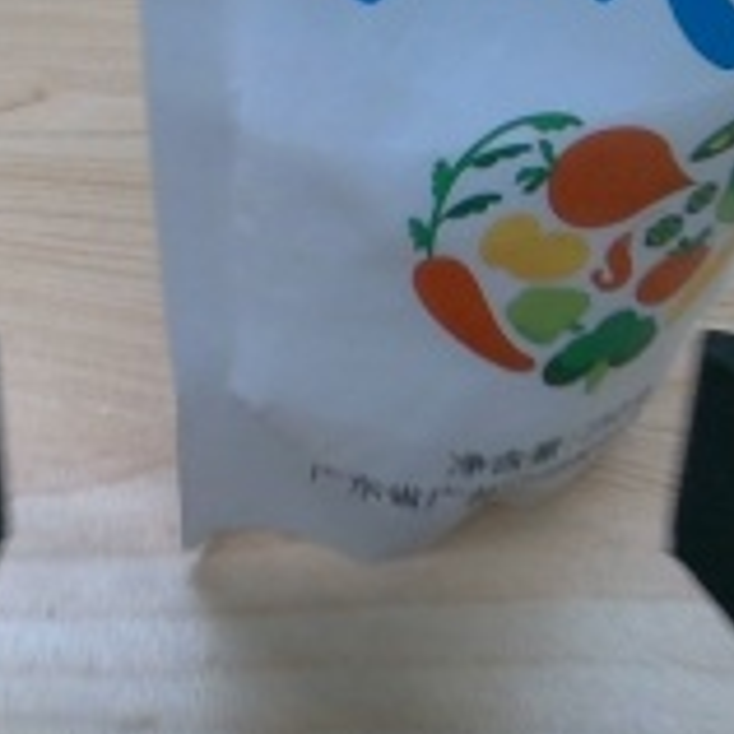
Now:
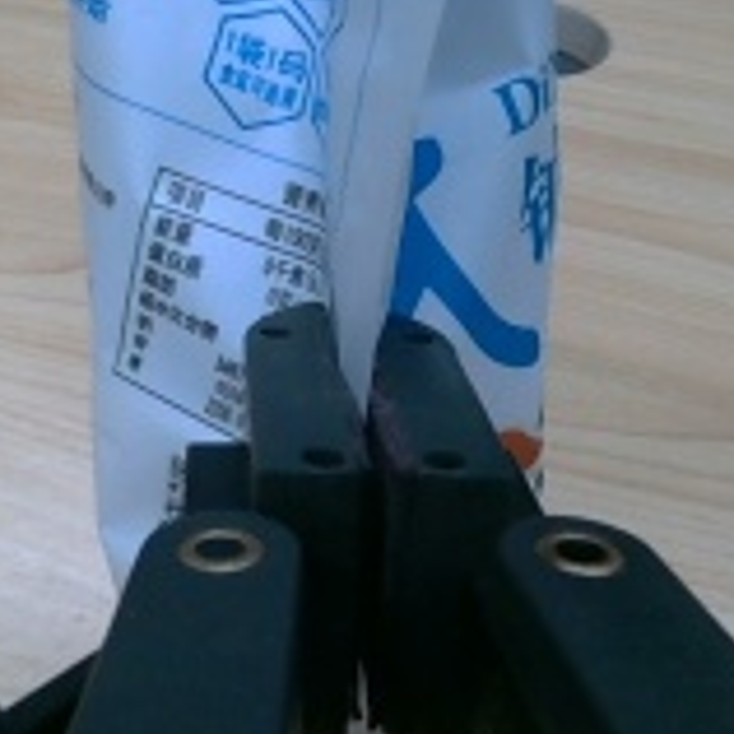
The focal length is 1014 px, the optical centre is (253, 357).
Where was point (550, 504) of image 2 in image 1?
hidden
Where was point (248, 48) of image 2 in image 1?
out of view
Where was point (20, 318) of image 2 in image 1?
out of view
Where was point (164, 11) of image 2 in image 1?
out of view
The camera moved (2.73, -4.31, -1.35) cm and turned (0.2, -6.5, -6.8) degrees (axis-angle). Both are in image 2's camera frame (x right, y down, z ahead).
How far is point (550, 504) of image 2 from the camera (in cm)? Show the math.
Same point in image 1: hidden, so can't triangulate
Depth ≈ 21.5 cm
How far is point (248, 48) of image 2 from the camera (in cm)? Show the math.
Same point in image 1: out of view, so can't triangulate
Depth ≈ 11.5 cm
